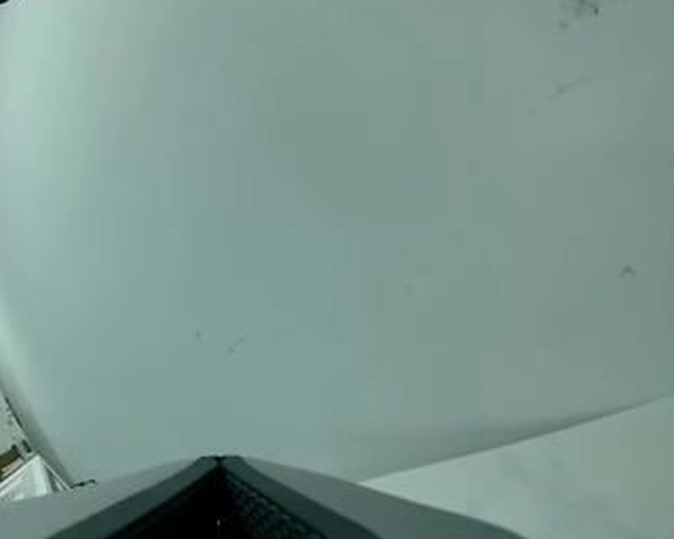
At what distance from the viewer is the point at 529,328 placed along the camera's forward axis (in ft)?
0.888

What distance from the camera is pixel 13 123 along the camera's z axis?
1.815ft

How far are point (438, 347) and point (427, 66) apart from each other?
239mm

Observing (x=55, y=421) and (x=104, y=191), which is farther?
(x=55, y=421)

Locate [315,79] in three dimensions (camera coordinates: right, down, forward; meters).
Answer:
(-0.011, -0.176, 0.284)

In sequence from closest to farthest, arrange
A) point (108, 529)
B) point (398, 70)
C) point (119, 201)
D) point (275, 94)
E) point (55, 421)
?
point (108, 529) → point (398, 70) → point (275, 94) → point (119, 201) → point (55, 421)

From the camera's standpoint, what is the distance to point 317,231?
1.067ft

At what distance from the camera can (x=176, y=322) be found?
453 mm

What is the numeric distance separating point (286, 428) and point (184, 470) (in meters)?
0.368

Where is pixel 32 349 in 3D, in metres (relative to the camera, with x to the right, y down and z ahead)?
(-1.329, 0.335, 0.962)

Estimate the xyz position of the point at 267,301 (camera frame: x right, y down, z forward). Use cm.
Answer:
(-8.1, 3.7, 37.0)

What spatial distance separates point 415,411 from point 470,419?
0.056 m

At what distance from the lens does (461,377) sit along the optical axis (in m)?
0.303

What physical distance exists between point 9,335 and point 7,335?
8.2 cm

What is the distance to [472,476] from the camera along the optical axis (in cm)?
27.9

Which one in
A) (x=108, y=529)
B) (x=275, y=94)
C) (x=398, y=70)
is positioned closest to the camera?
(x=108, y=529)

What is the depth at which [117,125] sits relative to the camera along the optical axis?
39.7 centimetres

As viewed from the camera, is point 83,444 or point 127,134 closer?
point 127,134

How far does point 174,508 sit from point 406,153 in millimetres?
285

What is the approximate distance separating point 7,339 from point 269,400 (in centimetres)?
210.3

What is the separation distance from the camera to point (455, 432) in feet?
1.031

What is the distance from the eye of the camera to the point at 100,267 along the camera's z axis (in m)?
0.515

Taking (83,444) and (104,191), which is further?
(83,444)
